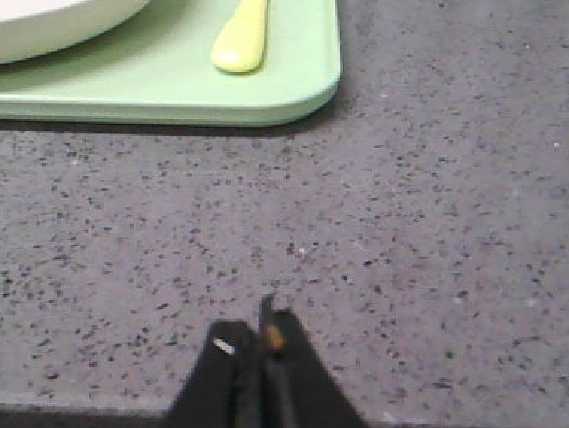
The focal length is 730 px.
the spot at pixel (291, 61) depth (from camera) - 330 mm
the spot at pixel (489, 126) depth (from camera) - 289 mm
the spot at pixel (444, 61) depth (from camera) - 336 mm
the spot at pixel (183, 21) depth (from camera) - 369 mm
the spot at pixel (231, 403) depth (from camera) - 88 mm
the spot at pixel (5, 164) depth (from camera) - 263 mm
